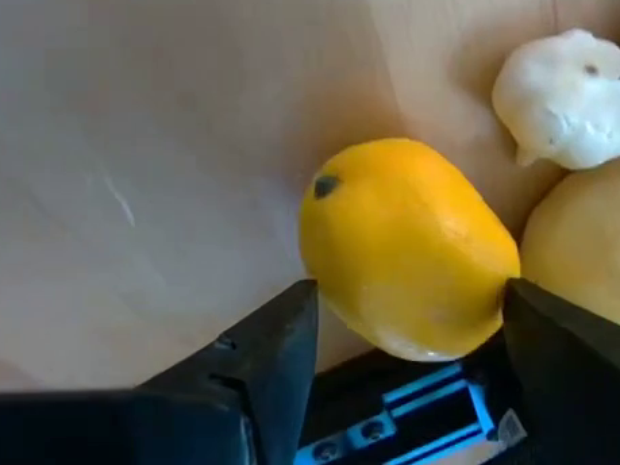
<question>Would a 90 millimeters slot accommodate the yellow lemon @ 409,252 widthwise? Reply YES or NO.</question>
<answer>YES</answer>
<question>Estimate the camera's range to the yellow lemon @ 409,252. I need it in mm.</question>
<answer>102 millimeters</answer>
